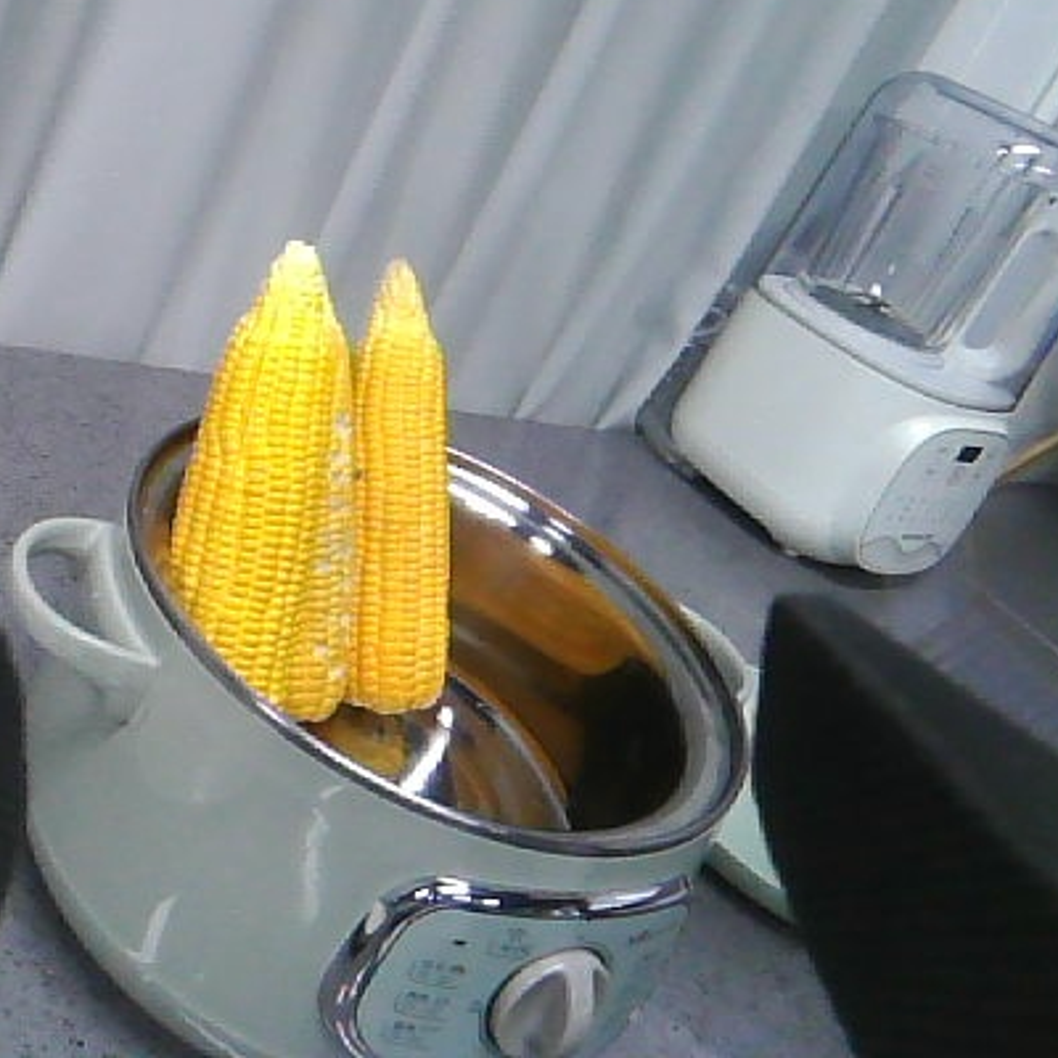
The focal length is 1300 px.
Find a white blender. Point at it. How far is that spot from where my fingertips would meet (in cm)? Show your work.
Where the fingertips would meet: pixel (385, 695), depth: about 12.0 cm
White blender: pixel (847, 408), depth: about 95.7 cm
Ahead = object depth - fingertip depth = 95.7 - 12.0 = 83.7 cm
Right of the fingertips: about 34.0 cm
Down from the fingertips: about -0.2 cm
Total distance = sqrt(ahead^2 + right^2 + down^2) = sqrt(83.7^2 + 34.0^2 + (-0.2)^2) = 90.3 cm
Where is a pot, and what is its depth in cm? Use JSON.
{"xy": [453, 879], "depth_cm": 37.0}
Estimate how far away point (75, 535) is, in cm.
43.5
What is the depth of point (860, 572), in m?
1.049
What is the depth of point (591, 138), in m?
0.930
